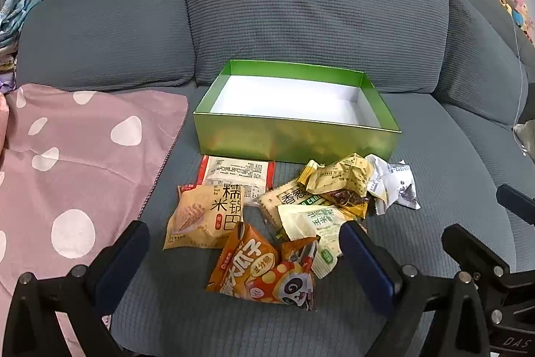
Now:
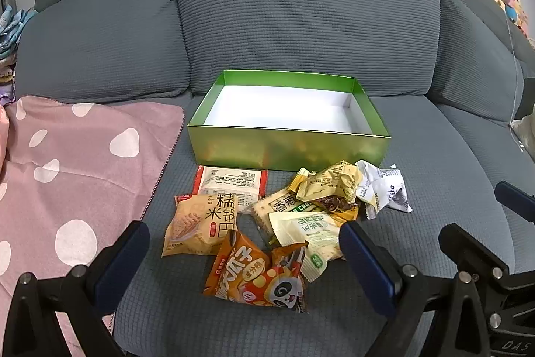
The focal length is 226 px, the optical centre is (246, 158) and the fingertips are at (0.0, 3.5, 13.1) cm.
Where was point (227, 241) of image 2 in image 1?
[235, 234]
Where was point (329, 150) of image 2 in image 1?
[337, 143]
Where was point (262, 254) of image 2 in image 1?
[271, 249]
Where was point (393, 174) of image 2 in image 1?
[403, 170]
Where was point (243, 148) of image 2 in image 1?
[250, 138]
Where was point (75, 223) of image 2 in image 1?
[72, 212]
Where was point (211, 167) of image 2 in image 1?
[216, 157]
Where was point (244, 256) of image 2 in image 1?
[253, 251]
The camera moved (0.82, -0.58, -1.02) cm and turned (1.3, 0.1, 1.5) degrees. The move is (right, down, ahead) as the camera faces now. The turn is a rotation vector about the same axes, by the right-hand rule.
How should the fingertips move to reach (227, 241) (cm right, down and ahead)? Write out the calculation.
Match in image 1: (235, 234)
Lens distortion: small
With the camera's turn undone = (235, 234) rotated by (-1.3, -0.1, -1.5) degrees = (237, 240)
Shift in x = 237 - 227 = 10 px
Pixels from centre = 237 - 246 = -9 px
Depth = (focal length × move right - pixels from centre × move ahead) / shift = (226 × 0.82 - (-9) × (-1.02)) / 10 = (185.32 - 9.18) / 10 = 176.14 / 10 = 17.6 cm
Right of the camera ≈ -1.6 cm
Down from the camera ≈ 6.8 cm
From the fingertips = (right, down, depth) - fingertips = (-1.6, 6.8, 17.6) - (0.0, 3.5, 13.1) = (-1.6, 3.3, 4.5) cm
Between the fingers? no
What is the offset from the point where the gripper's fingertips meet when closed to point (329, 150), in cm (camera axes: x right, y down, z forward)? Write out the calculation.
Match in image 1: (337, 143)
Lens distortion: small
With the camera's turn undone = (337, 143) rotated by (-1.3, -0.1, -1.5) degrees = (336, 146)
Shift in x = 336 - 329 = 7 px, too small to triangulate
Depth by eye ≈ 27.5 cm
Right of the camera ≈ 10.5 cm
Down from the camera ≈ -0.9 cm
From the fingertips = (right, down, depth) - fingertips = (10.5, -0.9, 27.5) - (0.0, 3.5, 13.1) = (10.5, -4.4, 14.4) cm
Between the fingers? no
